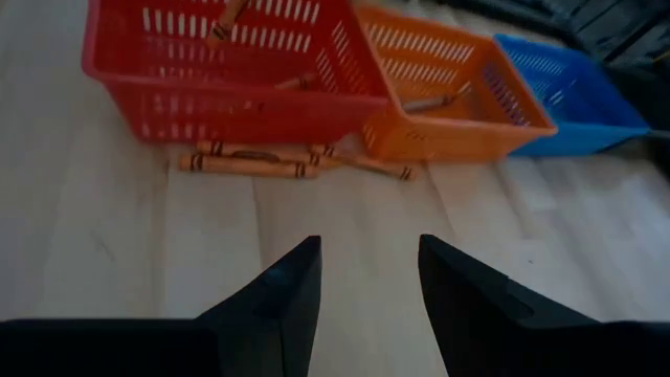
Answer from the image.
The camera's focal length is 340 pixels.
Gripper direction (vertical, image) to get away from the red basket at pixel 194,93: down.
the depth move for the orange basket at pixel 441,62 to reach the orange crayon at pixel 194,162, relative to the camera, is closer
the location of the red basket at pixel 194,93 relative to the orange basket at pixel 441,62, in camera left/right, up/down, forward/back: 163 millimetres to the left, 71 millimetres down and 149 millimetres back
To place the orange crayon at the orange basket at pixel 441,62, the robot would have to move it horizontally to the right in the image.
Sliding the orange basket at pixel 441,62 over to the orange crayon would move it in the image in this vertical direction: down.
